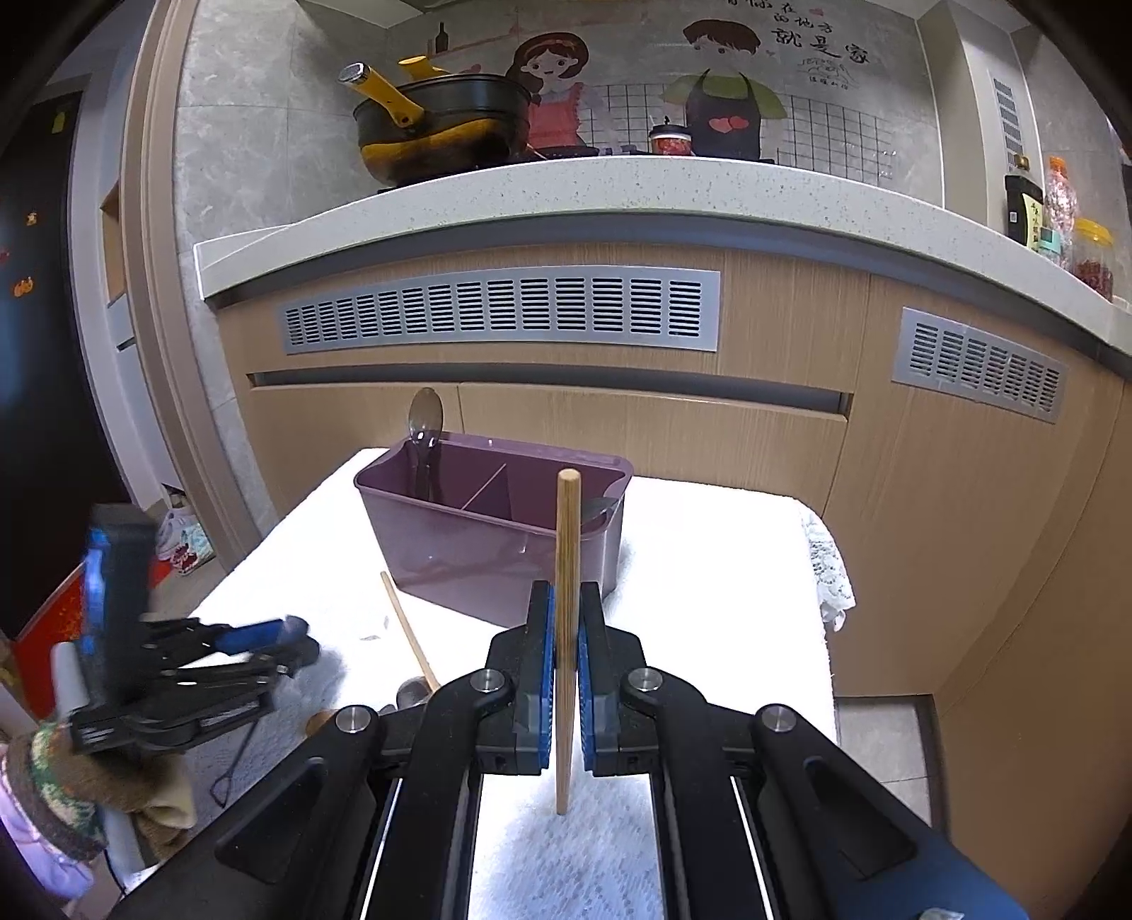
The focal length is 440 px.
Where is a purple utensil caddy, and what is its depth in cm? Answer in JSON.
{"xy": [469, 550], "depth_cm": 27.6}
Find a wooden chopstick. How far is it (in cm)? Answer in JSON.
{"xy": [564, 720], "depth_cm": 11.5}
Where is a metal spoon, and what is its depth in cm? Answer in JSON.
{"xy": [426, 413], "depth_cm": 33.3}
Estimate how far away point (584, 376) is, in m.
0.459
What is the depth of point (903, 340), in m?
0.321
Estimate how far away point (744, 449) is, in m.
0.437
